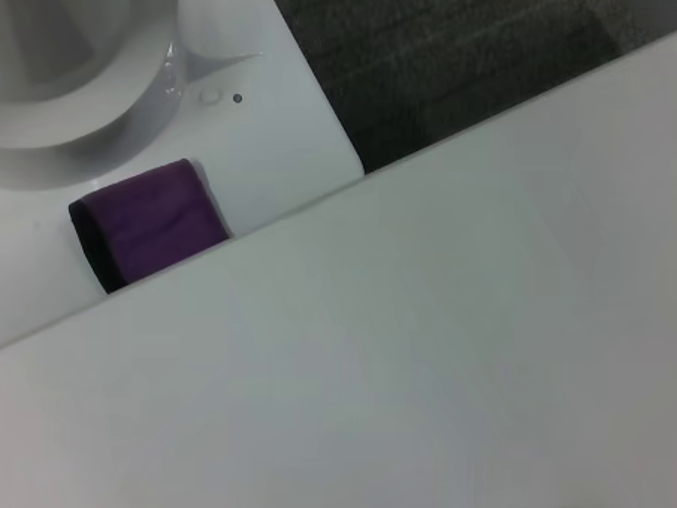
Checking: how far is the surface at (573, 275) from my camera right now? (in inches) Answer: 8.2
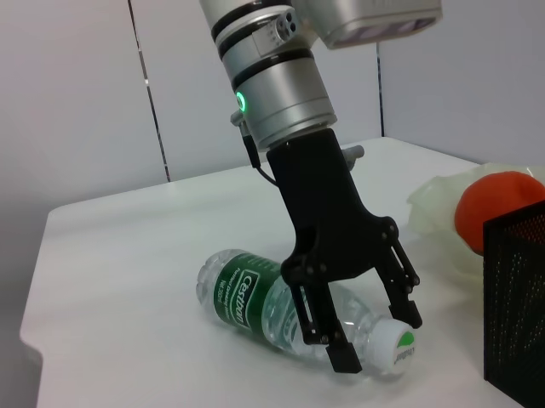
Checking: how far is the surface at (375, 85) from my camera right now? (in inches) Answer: 36.4
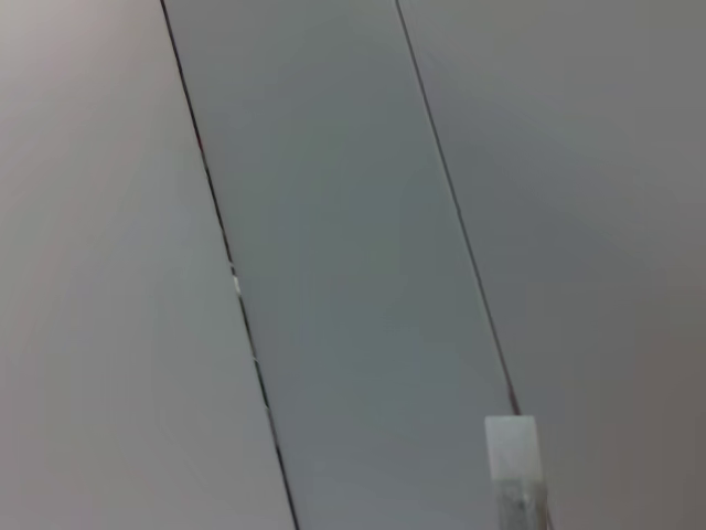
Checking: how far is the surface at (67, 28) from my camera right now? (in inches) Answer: 31.7
